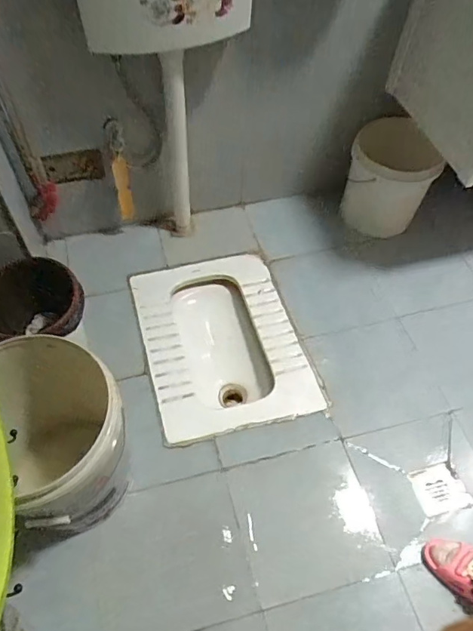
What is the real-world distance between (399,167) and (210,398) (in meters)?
0.84

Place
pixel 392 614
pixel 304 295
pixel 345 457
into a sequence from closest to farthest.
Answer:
pixel 392 614 < pixel 345 457 < pixel 304 295

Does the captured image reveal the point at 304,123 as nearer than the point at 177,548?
No

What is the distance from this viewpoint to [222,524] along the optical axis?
3.375 ft

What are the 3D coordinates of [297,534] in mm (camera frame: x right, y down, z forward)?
(138, 495, 1038)

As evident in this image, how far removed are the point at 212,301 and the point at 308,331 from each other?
300mm

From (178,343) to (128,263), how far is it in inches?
12.60

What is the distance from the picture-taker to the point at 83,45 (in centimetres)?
101.2

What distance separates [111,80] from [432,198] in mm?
988

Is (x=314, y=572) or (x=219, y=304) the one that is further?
(x=219, y=304)

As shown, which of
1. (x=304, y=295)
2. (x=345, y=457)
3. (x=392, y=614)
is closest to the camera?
(x=392, y=614)

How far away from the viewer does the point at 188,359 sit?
4.232ft

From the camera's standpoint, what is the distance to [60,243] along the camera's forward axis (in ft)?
4.75

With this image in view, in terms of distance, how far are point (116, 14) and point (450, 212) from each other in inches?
44.43

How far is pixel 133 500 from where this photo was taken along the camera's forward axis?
3.402ft

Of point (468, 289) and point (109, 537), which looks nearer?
point (109, 537)

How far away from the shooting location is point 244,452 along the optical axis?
1128 millimetres

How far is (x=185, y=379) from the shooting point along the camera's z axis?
4.099ft

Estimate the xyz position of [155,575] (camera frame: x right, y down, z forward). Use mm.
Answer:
(-173, 557, 961)

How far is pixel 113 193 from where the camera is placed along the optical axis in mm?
1372

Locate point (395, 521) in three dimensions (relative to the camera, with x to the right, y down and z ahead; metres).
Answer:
(0.365, 0.473, 1.068)

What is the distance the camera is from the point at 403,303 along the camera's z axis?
4.653 ft

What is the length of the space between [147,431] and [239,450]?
0.23 m
